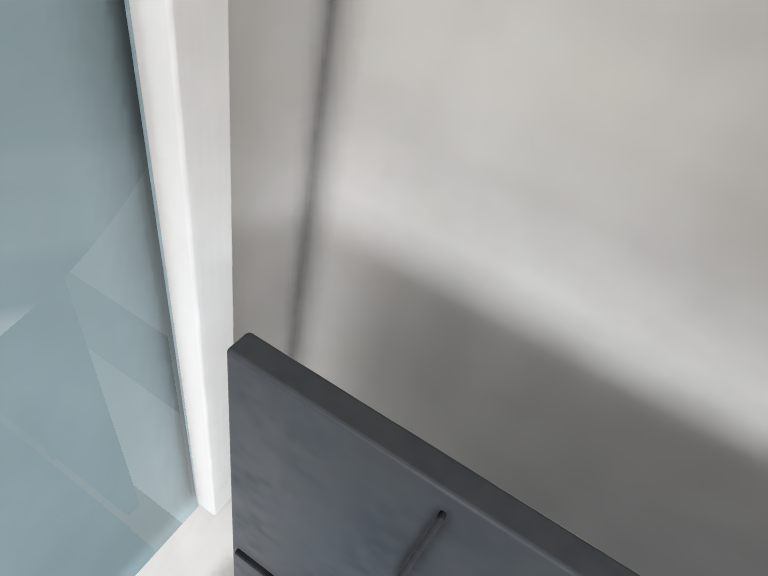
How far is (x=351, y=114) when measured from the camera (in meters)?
0.54

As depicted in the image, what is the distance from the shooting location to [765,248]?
15.97 inches

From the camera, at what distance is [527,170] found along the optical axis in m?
0.47

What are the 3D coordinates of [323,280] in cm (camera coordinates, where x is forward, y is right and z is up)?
(70.8, -8.9, 1.1)

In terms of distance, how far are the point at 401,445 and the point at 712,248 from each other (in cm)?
33.4

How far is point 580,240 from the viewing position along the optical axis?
482mm

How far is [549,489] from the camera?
70.2cm

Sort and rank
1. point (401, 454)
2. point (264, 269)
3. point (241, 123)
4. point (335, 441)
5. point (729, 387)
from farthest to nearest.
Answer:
point (264, 269), point (729, 387), point (241, 123), point (335, 441), point (401, 454)

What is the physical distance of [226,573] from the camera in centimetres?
117.6

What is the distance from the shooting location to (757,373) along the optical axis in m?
0.46

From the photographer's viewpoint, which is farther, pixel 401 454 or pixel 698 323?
pixel 698 323

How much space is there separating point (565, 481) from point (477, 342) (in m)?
0.25

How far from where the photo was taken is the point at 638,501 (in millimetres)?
627

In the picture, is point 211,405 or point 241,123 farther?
point 211,405

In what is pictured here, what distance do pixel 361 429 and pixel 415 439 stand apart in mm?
36

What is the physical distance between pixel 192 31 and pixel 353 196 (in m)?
0.32

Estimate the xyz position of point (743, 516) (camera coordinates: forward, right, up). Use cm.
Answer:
(55.8, 41.9, -26.6)

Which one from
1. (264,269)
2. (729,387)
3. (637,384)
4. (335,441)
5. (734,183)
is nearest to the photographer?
(335,441)

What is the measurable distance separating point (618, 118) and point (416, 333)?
367 mm

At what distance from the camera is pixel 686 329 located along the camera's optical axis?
1.561ft

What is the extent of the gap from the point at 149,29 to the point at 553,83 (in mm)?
319

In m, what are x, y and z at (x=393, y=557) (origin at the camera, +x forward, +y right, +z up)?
(0.373, 0.007, -0.210)

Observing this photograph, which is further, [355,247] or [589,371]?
[355,247]
